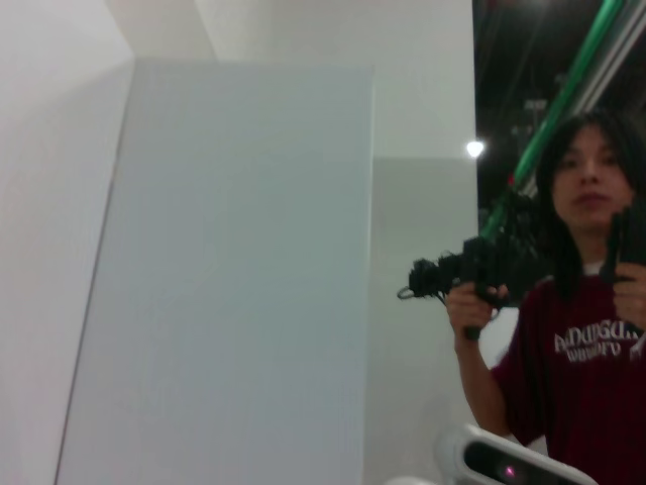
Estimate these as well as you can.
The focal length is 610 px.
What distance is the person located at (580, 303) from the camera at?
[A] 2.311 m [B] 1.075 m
B
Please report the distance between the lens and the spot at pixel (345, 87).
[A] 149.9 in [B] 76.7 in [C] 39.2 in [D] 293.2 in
C
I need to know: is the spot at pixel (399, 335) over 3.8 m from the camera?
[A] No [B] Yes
A
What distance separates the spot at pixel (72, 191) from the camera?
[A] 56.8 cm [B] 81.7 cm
B
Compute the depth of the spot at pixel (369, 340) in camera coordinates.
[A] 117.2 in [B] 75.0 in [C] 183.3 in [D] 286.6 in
B
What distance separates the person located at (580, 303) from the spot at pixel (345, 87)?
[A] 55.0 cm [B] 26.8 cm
A
